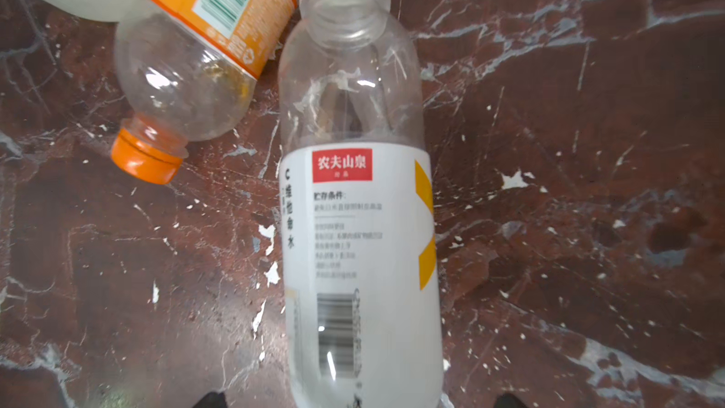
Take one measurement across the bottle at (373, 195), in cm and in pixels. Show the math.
Actual size ~ 5.8 cm
Opposite edges: (281, 201), (431, 192)
Size in pixels = sqrt((431 - 281)**2 + (201 - 192)**2) = 150 px
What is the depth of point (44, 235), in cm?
21.8
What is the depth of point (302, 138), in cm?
11.6
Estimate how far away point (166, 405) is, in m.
0.203
